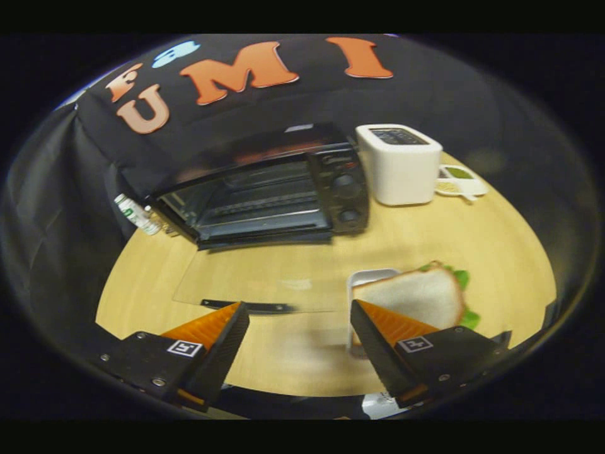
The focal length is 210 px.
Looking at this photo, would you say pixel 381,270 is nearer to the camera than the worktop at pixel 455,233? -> Yes.
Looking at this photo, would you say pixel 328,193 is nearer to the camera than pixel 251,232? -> Yes.
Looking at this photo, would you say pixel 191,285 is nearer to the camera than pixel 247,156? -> No.
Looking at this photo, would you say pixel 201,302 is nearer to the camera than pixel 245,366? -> No.
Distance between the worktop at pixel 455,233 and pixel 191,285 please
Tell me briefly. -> 52.9 cm
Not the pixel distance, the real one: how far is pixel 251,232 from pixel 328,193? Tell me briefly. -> Straight line: 18.7 cm.
